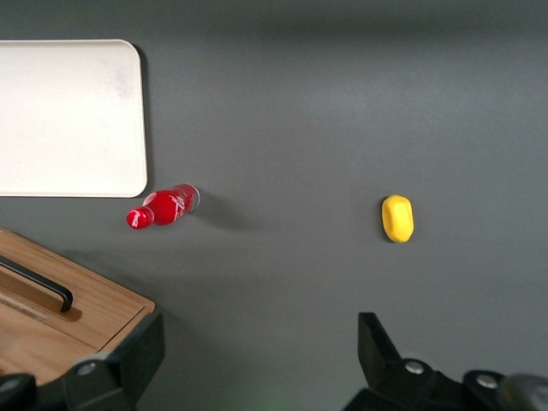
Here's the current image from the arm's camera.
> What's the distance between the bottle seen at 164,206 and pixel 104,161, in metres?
0.21 metres.
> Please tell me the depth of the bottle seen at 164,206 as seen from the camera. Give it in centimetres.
46 centimetres.
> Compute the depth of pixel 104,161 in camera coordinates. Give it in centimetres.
59 centimetres.
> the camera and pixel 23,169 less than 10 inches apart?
Nope.
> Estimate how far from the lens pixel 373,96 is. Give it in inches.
22 inches.
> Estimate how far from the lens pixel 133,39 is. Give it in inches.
22 inches.
